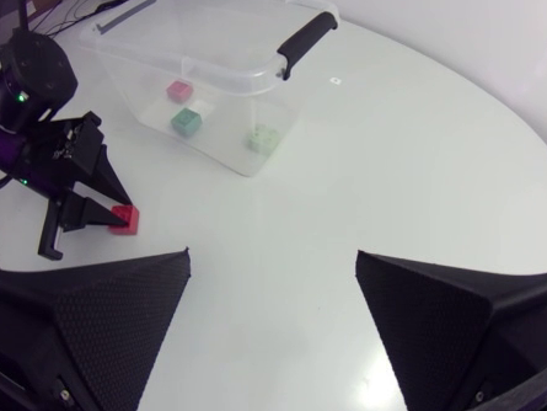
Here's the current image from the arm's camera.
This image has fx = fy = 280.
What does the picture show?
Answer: A black robot gripper holds a small red brick on a white table, near a clear plastic bin with a few coloured bricks, with another gripper's dark fingers in the foreground.
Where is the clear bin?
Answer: The clear bin is on the white table.
distance from camera to pixel (122, 204)?
Answer: The camera is 328 millimeters from pixel (122, 204).
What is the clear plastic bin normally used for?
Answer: It is used for storing or carrying things.
